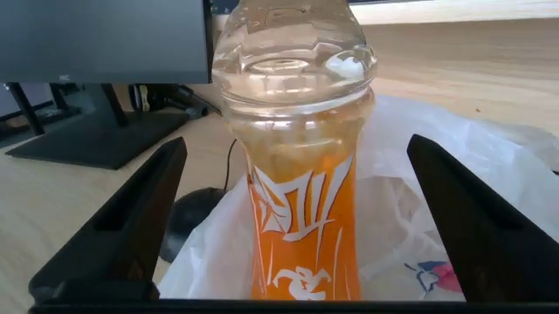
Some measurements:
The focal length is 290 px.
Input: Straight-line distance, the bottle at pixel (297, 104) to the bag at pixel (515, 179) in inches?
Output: 8.3
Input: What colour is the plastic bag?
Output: The plastic bag is white and slightly see-through.
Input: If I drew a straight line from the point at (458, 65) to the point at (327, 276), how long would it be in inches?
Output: 12.9
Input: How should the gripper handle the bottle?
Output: Grip it around the middle with gentle, even pressure so it isn't crushed, and keep it upright while lifting.
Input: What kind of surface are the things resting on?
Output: A light wooden desk or table
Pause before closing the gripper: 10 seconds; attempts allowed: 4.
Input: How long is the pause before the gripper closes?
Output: 10 seconds
